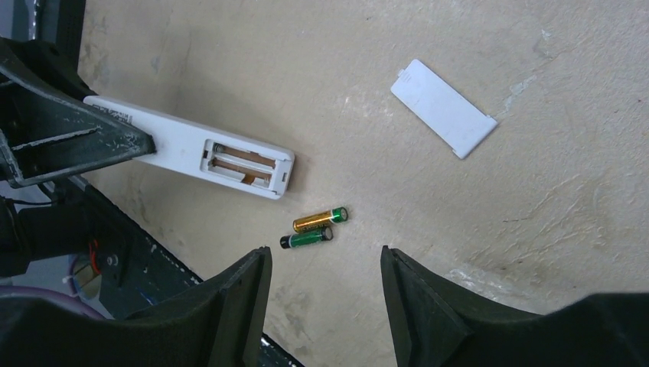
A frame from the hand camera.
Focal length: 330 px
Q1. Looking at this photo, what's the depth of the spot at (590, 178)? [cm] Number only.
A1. 15.7

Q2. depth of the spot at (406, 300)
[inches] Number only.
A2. 4.0

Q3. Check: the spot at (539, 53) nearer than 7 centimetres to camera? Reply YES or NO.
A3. NO

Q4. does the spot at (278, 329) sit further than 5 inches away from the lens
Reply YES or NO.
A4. YES

